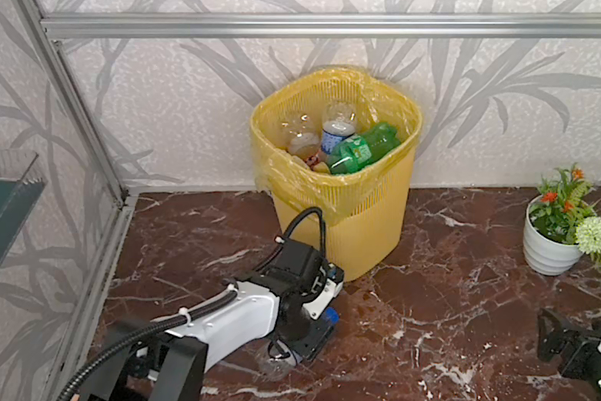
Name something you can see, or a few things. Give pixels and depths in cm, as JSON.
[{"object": "artificial green flowering plant", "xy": [565, 212], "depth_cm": 99.1}, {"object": "white flower pot", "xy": [550, 256], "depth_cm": 102.9}]
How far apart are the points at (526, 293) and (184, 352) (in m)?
0.730
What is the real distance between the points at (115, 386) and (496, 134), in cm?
90.0
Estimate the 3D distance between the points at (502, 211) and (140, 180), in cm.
79.0
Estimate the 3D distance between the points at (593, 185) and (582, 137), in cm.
12.1
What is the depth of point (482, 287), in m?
1.078
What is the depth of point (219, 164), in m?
1.220
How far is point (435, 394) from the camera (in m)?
0.935
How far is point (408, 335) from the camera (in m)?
1.011
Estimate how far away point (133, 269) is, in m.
1.107
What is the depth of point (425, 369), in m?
0.966
